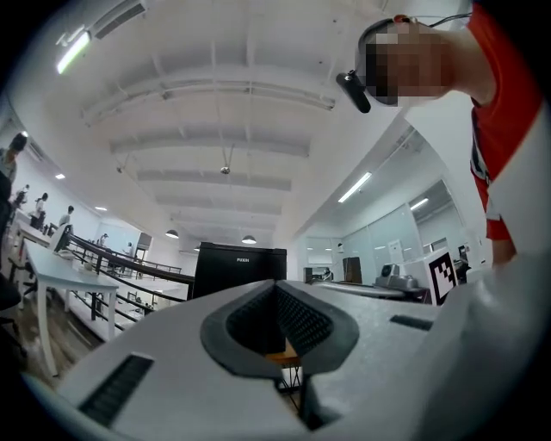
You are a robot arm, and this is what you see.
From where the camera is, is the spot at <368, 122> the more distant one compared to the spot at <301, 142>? No
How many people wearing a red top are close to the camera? Just one
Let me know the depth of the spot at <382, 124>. 0.86 meters
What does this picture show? A fisheye view from a gripper in a bright white workspace, with a person in a red top wearing a headset on the right, a black box-shaped appliance ahead, and tables and other people in the background.
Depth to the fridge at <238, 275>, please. 0.55 meters
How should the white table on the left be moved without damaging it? Lift it by its frame or the underside of its top rather than dragging it by one leg.
